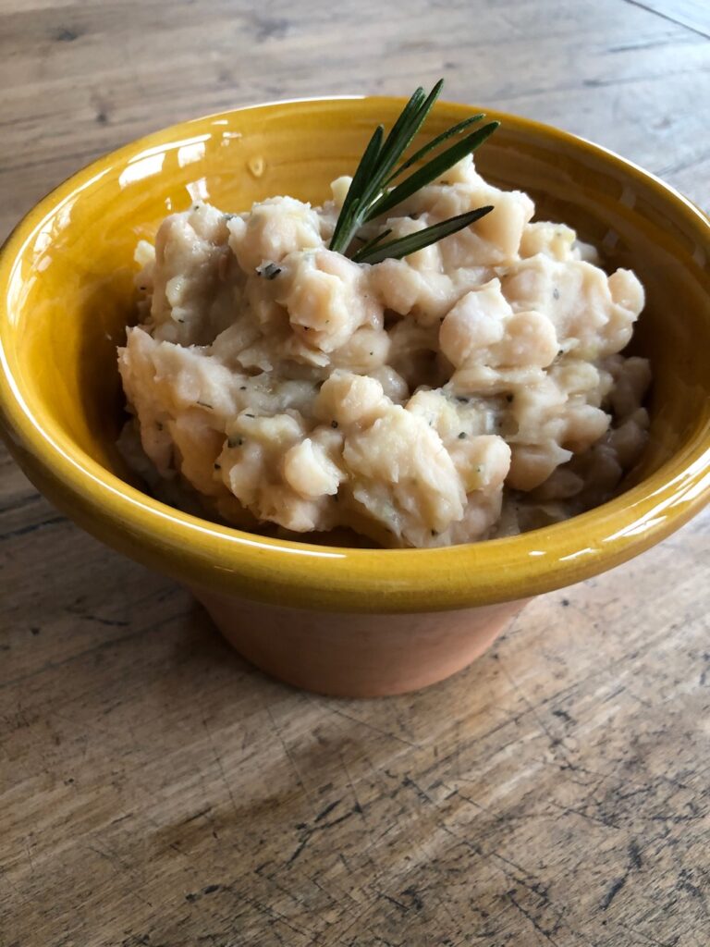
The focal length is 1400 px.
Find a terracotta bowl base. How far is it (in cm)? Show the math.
Position in the image: (358, 643)
Edge pixels: (227, 640), (488, 645)
Size in pixels = sqrt((488 - 227)^2 + (645 - 640)^2) = 261 px
Physical size: about 5.2 cm
Depth = focal length * physical size / size in pixels = 1400 * 5.2 / 261 = 27.9 cm
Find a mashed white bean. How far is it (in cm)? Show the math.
Position in the image: (384, 369)
Edge pixels: (118, 358), (648, 381)
Size in pixels = sqrt((648 - 118)^2 + (381 - 358)^2) = 530 px
Physical size: about 10.3 cm
Depth = focal length * physical size / size in pixels = 1400 * 10.3 / 530 = 27.2 cm
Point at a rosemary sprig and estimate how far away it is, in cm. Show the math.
Position in the image: (387, 170)
Edge pixels: (353, 258), (442, 79)
Size in pixels = sqrt((442 - 353)^2 + (258 - 79)^2) = 200 px
Physical size: about 4.0 cm
Depth = focal length * physical size / size in pixels = 1400 * 4.0 / 200 = 28.0 cm
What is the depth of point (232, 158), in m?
0.33
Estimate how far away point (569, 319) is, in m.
0.28
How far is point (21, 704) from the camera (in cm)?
29.1
